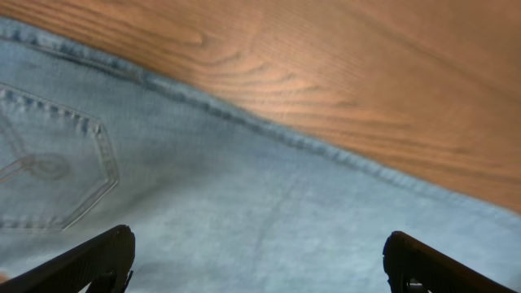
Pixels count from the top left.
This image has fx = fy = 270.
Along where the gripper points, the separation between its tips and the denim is 171mm.
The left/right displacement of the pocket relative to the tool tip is 193mm left.
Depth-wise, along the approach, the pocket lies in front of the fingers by 144mm.
